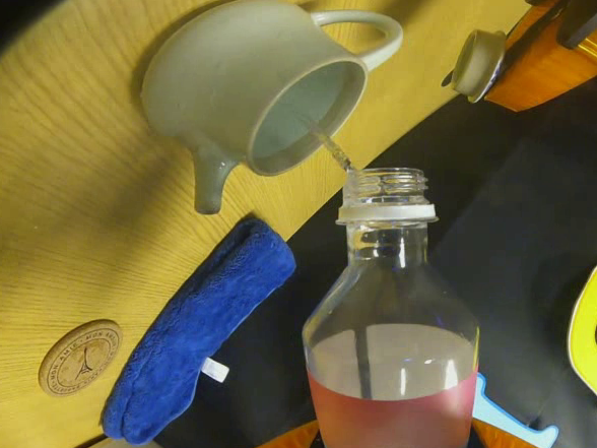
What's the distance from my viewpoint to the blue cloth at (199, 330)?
Roughly 35.2 centimetres
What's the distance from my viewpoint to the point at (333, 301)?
Roughly 9.3 centimetres
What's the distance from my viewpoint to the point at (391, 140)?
Roughly 52.1 centimetres
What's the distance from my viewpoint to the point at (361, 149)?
Roughly 45.1 centimetres
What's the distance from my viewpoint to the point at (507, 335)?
Roughly 41.4 centimetres
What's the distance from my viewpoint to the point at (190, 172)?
Roughly 21.3 centimetres
